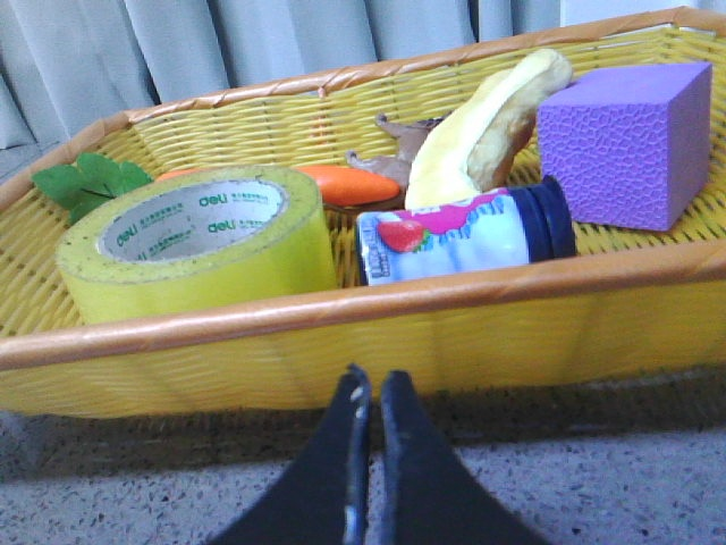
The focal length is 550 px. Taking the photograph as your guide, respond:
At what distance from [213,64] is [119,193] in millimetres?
312

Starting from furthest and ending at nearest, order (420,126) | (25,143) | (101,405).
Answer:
1. (25,143)
2. (420,126)
3. (101,405)

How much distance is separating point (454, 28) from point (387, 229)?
437 millimetres

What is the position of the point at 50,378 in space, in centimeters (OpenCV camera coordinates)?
(-9.7, 3.6, 17.2)

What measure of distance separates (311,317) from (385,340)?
25 mm

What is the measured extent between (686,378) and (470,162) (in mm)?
138

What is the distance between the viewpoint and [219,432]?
0.675 feet

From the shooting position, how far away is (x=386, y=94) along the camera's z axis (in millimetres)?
384

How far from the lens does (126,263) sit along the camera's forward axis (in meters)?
0.21

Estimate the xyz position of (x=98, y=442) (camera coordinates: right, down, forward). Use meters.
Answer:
(-0.102, 0.069, 0.213)

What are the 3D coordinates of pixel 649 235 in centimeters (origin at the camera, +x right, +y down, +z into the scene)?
(13.2, -1.2, 26.2)

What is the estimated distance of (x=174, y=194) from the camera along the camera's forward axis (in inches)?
10.79

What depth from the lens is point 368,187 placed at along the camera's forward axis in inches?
12.37

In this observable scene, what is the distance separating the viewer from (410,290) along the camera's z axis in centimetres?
13.8

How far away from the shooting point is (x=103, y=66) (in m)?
0.58

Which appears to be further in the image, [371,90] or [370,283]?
[371,90]

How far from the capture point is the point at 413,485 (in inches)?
2.88

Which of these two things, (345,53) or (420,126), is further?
(345,53)

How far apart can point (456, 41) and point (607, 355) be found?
0.49 meters

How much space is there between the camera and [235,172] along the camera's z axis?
0.28 meters

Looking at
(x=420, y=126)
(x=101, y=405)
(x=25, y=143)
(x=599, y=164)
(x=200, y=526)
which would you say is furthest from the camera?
(x=25, y=143)

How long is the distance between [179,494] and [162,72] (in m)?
0.51
